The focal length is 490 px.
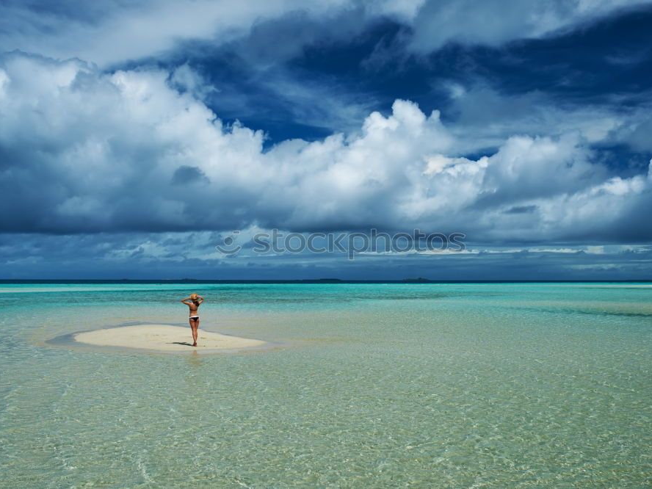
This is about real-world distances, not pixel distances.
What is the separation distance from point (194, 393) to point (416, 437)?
246 inches

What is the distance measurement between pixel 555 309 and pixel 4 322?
1798 inches

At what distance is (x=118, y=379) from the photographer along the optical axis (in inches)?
585

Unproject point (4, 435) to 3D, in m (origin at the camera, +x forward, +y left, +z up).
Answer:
(9.76, 6.28, -3.74)

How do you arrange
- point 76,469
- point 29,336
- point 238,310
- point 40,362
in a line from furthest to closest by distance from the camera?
point 238,310 → point 29,336 → point 40,362 → point 76,469

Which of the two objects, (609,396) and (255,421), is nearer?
(255,421)

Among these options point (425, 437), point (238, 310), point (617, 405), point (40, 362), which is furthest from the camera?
point (238, 310)

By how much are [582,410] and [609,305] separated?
47.7 m

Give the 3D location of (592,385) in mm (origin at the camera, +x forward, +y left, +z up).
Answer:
(13926, -7697, -4072)

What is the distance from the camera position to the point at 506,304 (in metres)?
56.0

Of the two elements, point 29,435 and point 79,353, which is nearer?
point 29,435

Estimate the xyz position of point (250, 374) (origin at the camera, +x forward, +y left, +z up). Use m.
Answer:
(15.54, 2.37, -4.12)

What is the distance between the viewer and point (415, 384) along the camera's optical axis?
46.6 feet

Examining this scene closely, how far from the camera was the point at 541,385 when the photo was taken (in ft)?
45.7

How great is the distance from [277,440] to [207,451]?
135 cm

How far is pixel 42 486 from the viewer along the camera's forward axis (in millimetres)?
7598

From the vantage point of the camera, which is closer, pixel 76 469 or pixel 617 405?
pixel 76 469

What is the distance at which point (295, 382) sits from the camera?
47.5ft

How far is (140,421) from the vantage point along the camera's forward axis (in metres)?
10.8

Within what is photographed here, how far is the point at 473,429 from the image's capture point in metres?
10.1

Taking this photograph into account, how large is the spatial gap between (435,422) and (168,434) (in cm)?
559

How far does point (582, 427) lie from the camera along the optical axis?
10.2 metres

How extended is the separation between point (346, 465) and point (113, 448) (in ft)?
14.2
